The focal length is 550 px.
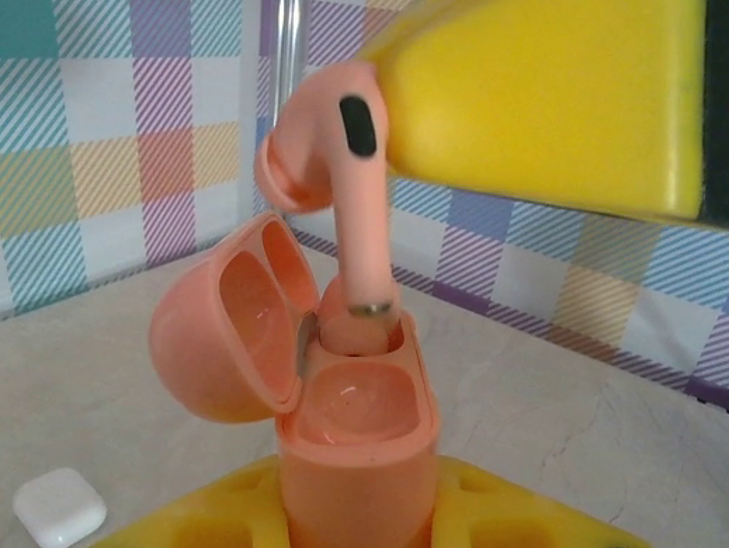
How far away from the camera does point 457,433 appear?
0.500 meters

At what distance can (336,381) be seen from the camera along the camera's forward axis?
0.074m

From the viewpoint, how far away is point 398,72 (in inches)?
2.58

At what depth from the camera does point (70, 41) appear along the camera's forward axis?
0.567 meters

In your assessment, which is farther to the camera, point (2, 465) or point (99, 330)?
point (99, 330)

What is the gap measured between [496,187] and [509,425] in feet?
1.617

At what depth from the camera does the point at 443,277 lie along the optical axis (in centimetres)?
81.9

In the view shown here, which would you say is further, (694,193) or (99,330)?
(99,330)

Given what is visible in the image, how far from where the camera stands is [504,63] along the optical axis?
0.205 ft

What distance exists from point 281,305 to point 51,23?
0.607 meters

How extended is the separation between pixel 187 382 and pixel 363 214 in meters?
0.027

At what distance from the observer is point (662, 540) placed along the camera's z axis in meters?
0.418

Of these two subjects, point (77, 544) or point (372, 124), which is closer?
point (372, 124)

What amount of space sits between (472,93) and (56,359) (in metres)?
0.563

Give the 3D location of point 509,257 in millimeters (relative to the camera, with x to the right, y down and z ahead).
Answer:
(197, -22, 753)

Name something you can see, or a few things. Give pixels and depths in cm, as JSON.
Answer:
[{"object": "coral-pink charging case", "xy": [354, 486], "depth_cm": 6.1}, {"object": "closed white case", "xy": [59, 507], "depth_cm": 35.4}, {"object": "coral-pink earbud", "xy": [337, 184], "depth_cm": 6.0}]

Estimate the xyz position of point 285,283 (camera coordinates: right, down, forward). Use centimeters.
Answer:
(-1.5, 0.2, 10.2)

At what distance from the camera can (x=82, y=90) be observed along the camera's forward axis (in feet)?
1.944
